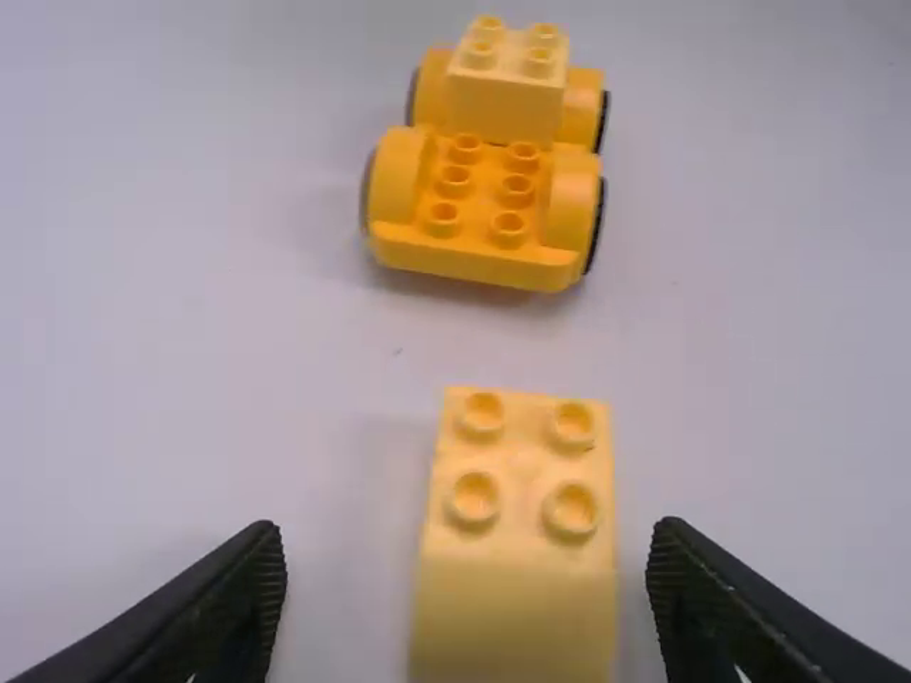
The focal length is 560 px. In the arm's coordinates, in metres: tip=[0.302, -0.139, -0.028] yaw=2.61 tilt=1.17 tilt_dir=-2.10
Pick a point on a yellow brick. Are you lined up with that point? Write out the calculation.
Yellow brick: at (507, 83)
Spot straight below the gripper: (470, 548)
Gap right in the image ≈ 0.010 m
Gap up in the image ≈ 0.116 m
Image right, in the arm's axes = (cos(yaw), sin(yaw)) = (cos(2.61), sin(2.61)) = (-0.862, 0.507)
Image up, in the arm's axes = (-sin(yaw), cos(yaw)) = (-0.507, -0.862)
Move = gap right × image right + gap up × image up = 0.010 × (-0.862, 0.507) + 0.116 × (-0.507, -0.862) = (-0.067, -0.095) m
New position = tip + move = (0.302, -0.139) + (-0.067, -0.095) = (0.235, -0.234) m
Distance to move = √((-0.067)² + (-0.095)²) = 0.116 m
Lined up (within 0.02 m)? 0.116 ≥ 0.02, so no
